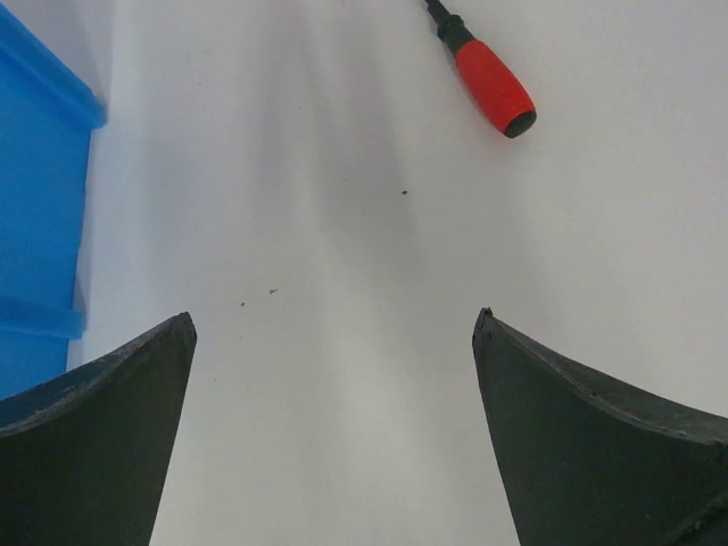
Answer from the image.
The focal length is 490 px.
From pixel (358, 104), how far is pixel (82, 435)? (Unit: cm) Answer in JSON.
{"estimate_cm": 24.6}
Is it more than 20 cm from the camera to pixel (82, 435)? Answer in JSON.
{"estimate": false}
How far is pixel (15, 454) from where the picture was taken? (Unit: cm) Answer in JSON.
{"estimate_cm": 6.4}
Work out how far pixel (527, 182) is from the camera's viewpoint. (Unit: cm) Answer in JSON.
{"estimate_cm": 26.3}
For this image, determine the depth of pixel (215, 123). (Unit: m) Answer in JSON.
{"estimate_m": 0.298}
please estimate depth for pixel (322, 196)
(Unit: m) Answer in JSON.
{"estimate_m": 0.276}
